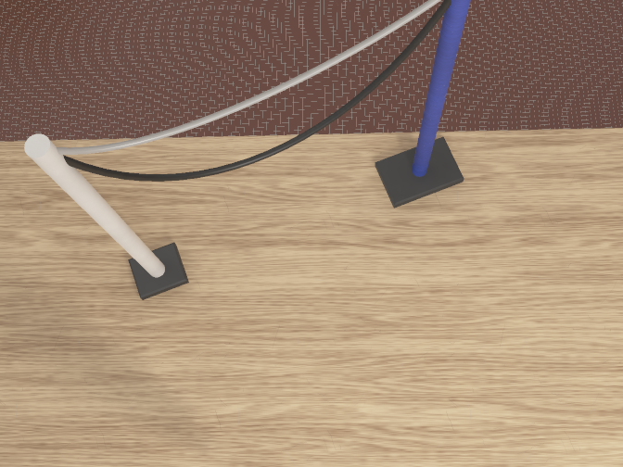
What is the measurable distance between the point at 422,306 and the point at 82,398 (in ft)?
1.354

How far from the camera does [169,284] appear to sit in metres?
0.898

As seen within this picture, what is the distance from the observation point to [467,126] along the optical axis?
180.1cm

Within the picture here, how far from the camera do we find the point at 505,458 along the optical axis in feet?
2.742

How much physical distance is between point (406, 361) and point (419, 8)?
1.425ft

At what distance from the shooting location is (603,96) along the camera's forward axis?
1806 millimetres

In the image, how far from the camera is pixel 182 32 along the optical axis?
191.7cm

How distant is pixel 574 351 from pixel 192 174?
483 millimetres

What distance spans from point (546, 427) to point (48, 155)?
605 millimetres

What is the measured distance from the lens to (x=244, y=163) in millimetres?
716

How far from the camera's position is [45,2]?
77.39 inches

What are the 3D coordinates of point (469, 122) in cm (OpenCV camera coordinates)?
(37.6, -26.4, 180.3)

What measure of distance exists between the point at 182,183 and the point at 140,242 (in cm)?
17.2

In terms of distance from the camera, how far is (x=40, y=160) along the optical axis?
1.832 feet

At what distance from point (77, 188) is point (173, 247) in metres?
0.297

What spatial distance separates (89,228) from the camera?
940 mm

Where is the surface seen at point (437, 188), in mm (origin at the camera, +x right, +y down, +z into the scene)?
(153, -55, 919)

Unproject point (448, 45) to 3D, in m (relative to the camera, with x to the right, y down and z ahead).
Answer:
(0.115, -0.158, 0.639)

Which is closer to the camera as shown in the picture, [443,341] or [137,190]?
[443,341]

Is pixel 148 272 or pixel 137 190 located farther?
pixel 137 190
